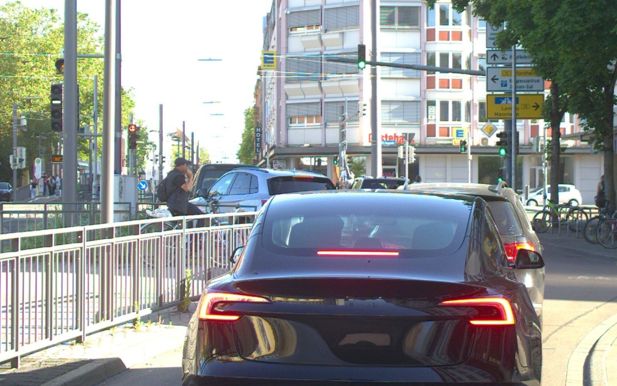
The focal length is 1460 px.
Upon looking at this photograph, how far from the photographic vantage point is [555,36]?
98.6 feet

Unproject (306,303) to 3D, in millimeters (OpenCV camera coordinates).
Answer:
(-10, 523, 6927)

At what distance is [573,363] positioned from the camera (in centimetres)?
1209

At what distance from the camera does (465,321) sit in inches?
267

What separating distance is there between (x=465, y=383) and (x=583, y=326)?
8516 millimetres

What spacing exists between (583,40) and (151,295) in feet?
57.0

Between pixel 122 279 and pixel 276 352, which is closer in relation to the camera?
pixel 276 352

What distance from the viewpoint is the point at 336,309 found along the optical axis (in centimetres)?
680

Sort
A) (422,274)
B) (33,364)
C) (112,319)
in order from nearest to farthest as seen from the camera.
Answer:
(422,274), (33,364), (112,319)

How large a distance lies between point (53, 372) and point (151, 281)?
2837 mm

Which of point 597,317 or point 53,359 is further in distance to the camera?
point 597,317

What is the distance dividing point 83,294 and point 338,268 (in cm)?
497

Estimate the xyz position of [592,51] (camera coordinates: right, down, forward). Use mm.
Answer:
(5964, -2946, 30634)

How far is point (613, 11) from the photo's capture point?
27926mm

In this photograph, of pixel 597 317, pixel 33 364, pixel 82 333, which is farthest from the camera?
pixel 597 317

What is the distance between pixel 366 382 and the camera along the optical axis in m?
6.84

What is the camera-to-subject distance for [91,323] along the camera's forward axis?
11726mm

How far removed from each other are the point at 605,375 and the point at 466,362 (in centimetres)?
481

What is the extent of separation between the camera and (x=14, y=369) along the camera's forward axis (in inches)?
412

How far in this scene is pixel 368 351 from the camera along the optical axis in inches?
270

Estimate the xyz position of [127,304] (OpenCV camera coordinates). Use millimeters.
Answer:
(-1563, 958, 12587)

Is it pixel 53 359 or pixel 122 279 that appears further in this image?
pixel 122 279

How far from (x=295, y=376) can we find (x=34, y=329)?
13.5 ft
